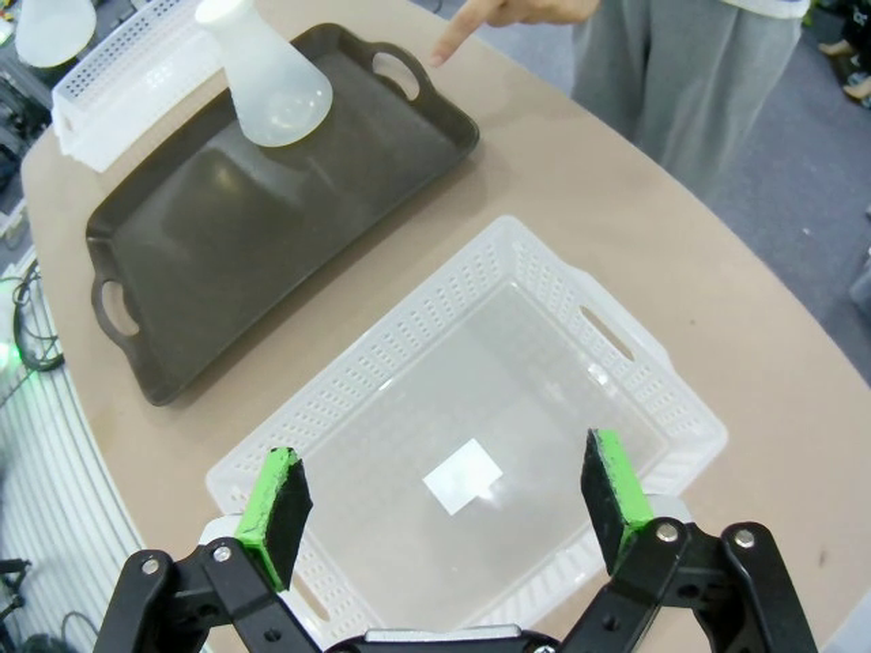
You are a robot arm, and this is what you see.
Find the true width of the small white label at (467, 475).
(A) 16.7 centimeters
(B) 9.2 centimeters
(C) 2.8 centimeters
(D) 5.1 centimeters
D
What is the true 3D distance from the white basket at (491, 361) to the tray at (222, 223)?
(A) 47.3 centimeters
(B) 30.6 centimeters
B
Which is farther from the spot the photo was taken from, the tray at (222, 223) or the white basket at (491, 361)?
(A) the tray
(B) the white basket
A
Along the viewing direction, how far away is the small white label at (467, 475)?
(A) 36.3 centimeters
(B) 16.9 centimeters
A
